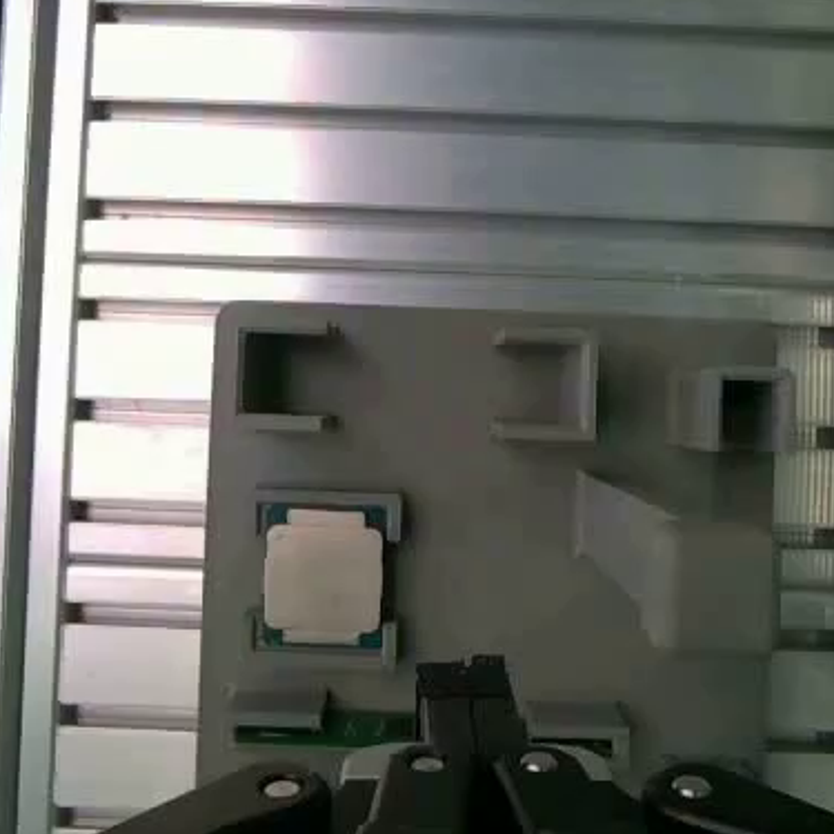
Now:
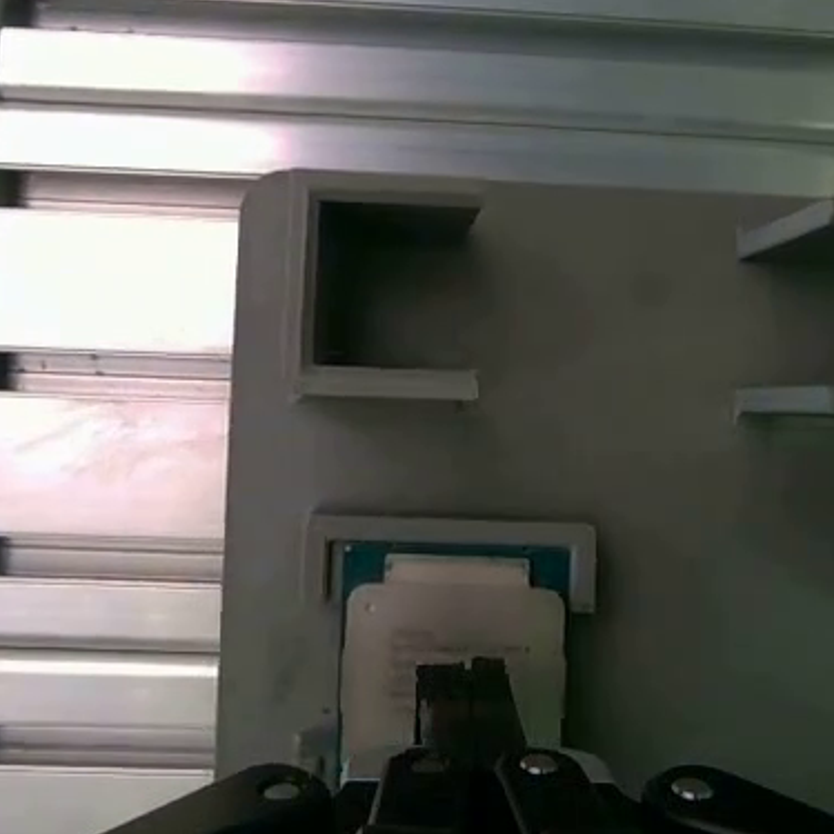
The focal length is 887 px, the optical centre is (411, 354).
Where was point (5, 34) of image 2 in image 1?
[87, 223]
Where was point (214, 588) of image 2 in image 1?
[201, 530]
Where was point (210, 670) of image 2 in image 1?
[199, 574]
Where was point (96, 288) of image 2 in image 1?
[138, 364]
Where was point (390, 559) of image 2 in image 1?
[290, 512]
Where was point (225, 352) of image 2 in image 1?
[207, 401]
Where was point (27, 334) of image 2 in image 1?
[100, 390]
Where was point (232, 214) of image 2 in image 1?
[211, 321]
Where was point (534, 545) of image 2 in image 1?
[367, 505]
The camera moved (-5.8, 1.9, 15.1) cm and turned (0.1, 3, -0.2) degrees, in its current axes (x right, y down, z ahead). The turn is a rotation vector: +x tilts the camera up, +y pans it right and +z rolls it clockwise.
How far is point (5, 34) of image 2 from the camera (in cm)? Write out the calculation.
Same point in image 1: (87, 223)
Lens distortion: small
With the camera's turn undone = (87, 223) rotated by (-0.1, -3, 0.2) degrees = (34, 221)
Shift in y = 221 - 34 = 187 px
Pixels from centre = 221 - 354 = -133 px
Depth = (focal length · move down - pixels from centre · move ahead) / shift = (887 · 1.9 - (-133) · 15.1) / 187 = (1685.3 - (-2008.3)) / 187 = 3693.6 / 187 = 19.8 cm
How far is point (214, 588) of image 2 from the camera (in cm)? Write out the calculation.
Same point in image 1: (201, 530)
Lens distortion: small
With the camera's turn undone = (201, 530) rotated by (-0.1, -3, 0.2) degrees = (151, 533)
Shift in x = 151 - 214 = -63 px
Pixels from centre = 151 - 411 = -260 px
Depth = (focal length · move right - pixels from centre · move ahead) / shift = (887 · (-5.8) - (-260) · 15.1) / (-63) = (-5144.6 - (-3926)) / (-63) = -1218.6 / (-63) = 19.3 cm
